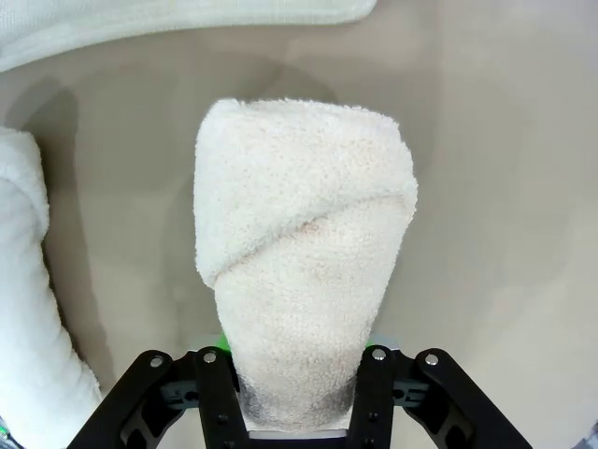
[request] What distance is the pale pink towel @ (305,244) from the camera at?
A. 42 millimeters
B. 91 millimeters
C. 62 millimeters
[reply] B. 91 millimeters
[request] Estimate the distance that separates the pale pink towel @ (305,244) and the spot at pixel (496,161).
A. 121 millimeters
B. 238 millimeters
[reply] A. 121 millimeters
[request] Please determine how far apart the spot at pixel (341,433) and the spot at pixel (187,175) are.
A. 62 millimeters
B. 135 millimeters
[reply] B. 135 millimeters
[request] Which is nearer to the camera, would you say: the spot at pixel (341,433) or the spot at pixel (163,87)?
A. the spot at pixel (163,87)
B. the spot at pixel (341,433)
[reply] B. the spot at pixel (341,433)
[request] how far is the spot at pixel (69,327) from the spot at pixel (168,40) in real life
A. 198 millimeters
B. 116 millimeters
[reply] A. 198 millimeters
